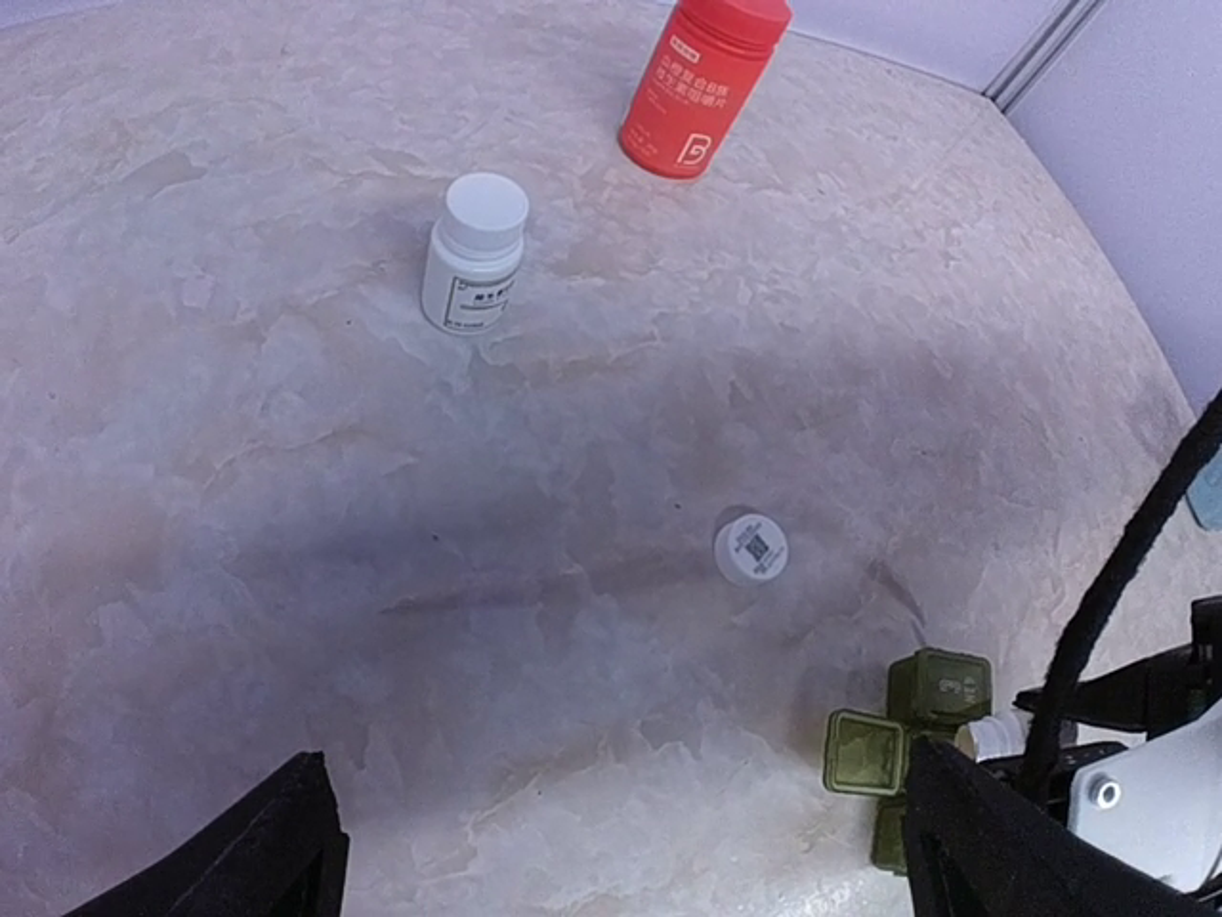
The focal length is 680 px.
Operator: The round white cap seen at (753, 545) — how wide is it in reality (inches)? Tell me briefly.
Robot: 1.1 inches or so.
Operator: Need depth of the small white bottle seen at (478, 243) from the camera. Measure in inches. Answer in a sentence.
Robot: It's roughly 8.3 inches from the lens.
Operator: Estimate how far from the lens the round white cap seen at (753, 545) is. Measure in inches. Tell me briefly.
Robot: Estimated at 9.6 inches.
